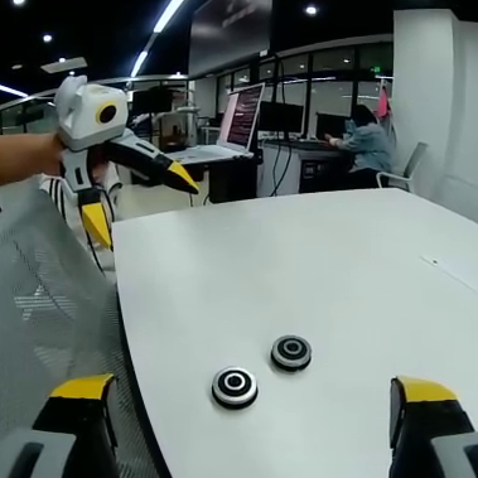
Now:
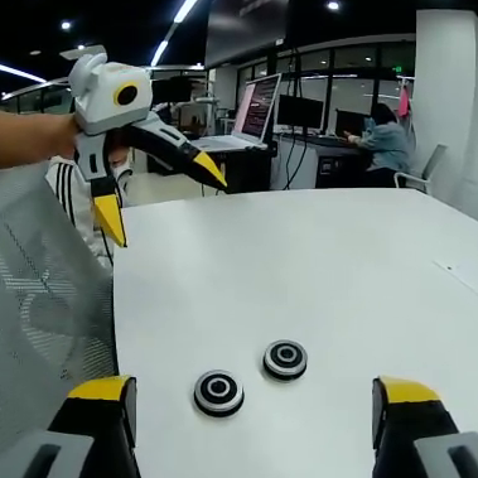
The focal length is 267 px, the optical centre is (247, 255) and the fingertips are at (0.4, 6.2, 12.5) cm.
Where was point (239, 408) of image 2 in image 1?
[254, 399]
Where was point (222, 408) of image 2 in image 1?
[239, 400]
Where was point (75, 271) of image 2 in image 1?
[82, 286]
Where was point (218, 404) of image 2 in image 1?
[235, 397]
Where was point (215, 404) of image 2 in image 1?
[232, 397]
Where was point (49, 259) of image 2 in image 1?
[57, 275]
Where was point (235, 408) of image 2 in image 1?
[250, 400]
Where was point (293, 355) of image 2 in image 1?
[298, 348]
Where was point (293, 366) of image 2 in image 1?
[298, 358]
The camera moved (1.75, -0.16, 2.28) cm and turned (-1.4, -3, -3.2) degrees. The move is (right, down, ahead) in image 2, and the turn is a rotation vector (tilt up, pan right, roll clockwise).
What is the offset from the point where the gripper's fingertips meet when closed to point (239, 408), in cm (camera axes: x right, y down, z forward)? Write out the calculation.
Same point in image 1: (254, 399)
Lens distortion: too large to triangulate
Estimated depth ≈ 20.1 cm
Right of the camera ≈ -0.7 cm
Down from the camera ≈ 13.1 cm
From the fingertips = (right, down, depth) - fingertips = (-0.7, 13.1, 20.1) - (0.4, 6.2, 12.5) = (-1.1, 6.9, 7.6) cm
If I closed now, would that point be between the fingertips? no
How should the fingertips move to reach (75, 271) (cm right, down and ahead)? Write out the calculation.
Same point in image 1: (82, 286)
Lens distortion: too large to triangulate
Estimated depth ≈ 28.0 cm
Right of the camera ≈ -21.3 cm
Down from the camera ≈ 2.1 cm
From the fingertips = (right, down, depth) - fingertips = (-21.3, 2.1, 28.0) - (0.4, 6.2, 12.5) = (-21.7, -4.1, 15.5) cm
If I closed now, would that point be between the fingertips? no
